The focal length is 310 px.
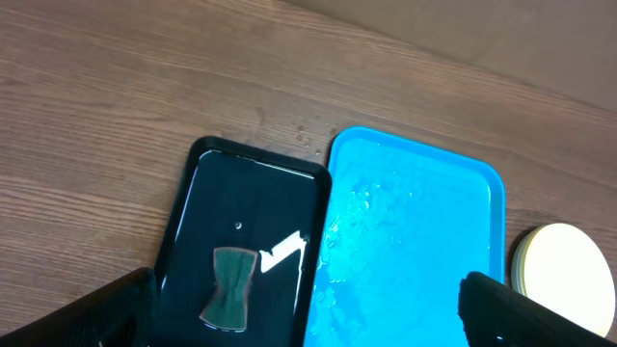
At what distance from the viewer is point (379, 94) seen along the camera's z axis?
0.521 meters

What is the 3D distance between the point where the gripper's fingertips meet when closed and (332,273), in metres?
0.348

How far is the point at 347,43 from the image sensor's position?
53.0 cm

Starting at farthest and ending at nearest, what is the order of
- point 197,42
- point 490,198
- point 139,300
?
point 490,198 → point 197,42 → point 139,300

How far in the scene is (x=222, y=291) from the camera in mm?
375

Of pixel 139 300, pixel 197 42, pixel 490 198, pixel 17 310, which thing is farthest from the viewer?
pixel 490 198

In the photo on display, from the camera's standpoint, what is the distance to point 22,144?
377 mm

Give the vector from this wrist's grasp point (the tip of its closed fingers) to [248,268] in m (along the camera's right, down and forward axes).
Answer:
(-0.075, 0.083, 0.293)

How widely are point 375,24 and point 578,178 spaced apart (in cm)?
47.7

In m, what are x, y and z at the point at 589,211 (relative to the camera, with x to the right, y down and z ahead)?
(0.514, 0.068, 0.569)

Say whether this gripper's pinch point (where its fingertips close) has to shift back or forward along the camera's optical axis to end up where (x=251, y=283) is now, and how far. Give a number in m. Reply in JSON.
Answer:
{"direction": "forward", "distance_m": 0.299}

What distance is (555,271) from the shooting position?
50.3 cm

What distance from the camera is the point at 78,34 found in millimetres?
426

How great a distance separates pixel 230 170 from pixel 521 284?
46.2 cm

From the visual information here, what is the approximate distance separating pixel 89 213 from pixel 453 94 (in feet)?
1.929

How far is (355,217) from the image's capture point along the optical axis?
45.4 cm

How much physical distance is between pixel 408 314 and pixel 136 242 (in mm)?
373

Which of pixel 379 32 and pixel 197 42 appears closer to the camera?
pixel 197 42

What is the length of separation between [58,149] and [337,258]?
1.260 ft

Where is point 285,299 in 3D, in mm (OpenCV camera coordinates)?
(-31, 160, 402)

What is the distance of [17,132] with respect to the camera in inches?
14.94

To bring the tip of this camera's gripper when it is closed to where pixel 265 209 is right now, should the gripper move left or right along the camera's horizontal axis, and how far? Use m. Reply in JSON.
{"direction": "left", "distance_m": 0.058}

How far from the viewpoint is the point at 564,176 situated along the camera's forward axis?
1.884 feet

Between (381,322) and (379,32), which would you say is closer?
(381,322)

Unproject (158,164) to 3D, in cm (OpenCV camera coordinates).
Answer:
(-19.8, -1.3, 41.0)

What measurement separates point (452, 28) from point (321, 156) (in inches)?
12.37

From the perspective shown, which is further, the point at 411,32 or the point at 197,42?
the point at 411,32
